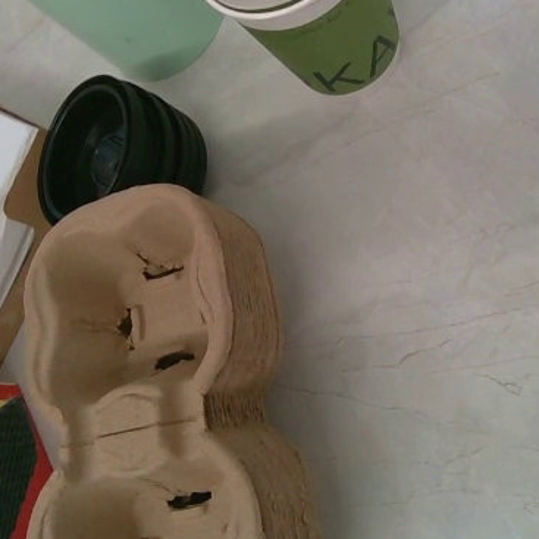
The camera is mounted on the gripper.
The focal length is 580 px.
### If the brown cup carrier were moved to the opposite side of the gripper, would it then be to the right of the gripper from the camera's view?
Yes.

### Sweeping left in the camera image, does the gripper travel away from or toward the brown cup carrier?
Toward.

